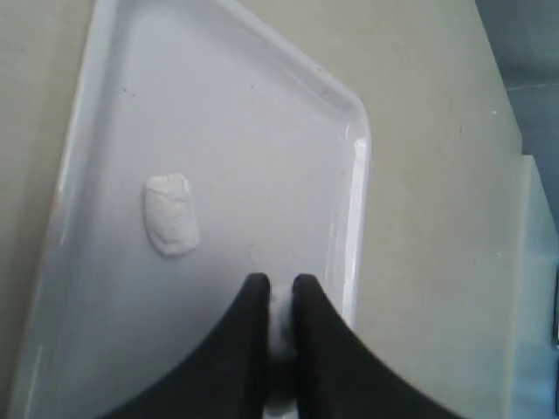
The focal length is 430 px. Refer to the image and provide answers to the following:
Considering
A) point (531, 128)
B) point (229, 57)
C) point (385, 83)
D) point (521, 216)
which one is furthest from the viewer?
point (531, 128)

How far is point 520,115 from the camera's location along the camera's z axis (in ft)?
3.17

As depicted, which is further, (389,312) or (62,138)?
(389,312)

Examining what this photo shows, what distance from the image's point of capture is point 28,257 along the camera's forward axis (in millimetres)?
123

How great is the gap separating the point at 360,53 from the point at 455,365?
380mm

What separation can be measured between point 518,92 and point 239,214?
90.2 centimetres

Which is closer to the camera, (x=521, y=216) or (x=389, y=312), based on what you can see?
(x=389, y=312)

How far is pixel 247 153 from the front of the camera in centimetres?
19.6

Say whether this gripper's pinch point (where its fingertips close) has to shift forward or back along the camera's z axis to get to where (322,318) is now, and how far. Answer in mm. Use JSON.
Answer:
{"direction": "back", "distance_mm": 28}

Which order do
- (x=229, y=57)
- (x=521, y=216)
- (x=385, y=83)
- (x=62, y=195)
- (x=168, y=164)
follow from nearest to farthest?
(x=62, y=195), (x=168, y=164), (x=229, y=57), (x=385, y=83), (x=521, y=216)

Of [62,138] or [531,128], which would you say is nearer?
[62,138]

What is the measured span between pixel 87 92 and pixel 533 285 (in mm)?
1095

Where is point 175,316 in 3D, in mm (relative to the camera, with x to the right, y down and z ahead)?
(-39, 48, 163)

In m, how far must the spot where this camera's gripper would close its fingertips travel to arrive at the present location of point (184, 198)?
0.06

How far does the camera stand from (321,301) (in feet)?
0.33

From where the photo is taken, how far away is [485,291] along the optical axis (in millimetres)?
609

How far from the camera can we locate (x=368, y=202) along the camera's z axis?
0.31 meters

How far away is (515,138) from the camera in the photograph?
31.63 inches

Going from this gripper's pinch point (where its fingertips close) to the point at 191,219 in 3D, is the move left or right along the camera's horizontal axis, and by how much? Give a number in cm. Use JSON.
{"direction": "left", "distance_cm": 3.5}

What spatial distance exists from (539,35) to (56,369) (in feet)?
2.82

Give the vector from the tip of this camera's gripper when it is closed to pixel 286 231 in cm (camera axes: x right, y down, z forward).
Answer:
(0.2, -1.0, 10.1)

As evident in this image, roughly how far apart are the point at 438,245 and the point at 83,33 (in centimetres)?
39.1

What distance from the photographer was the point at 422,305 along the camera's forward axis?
1.317 feet

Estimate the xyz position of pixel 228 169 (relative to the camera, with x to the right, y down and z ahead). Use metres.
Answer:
(-0.022, -0.009, 0.186)

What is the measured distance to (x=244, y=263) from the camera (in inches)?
7.66

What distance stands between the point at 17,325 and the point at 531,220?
38.48 inches

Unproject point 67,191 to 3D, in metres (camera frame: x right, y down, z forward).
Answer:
(-0.060, 0.001, 0.123)
